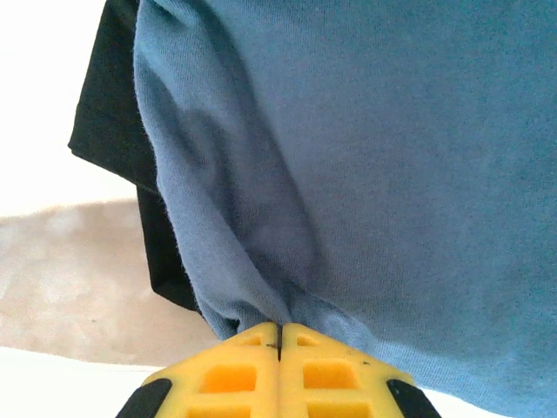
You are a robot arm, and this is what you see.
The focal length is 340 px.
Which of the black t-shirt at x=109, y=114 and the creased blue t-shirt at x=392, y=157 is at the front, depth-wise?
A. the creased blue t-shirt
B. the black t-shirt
A
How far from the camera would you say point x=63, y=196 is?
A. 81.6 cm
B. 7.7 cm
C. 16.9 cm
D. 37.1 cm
C
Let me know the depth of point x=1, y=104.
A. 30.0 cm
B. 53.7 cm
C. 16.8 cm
C
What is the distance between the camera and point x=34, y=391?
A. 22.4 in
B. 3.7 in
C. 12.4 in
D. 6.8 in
D
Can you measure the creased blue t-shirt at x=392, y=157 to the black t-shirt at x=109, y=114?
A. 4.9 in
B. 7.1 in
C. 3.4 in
A
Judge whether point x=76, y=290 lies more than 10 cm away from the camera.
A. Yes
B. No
A
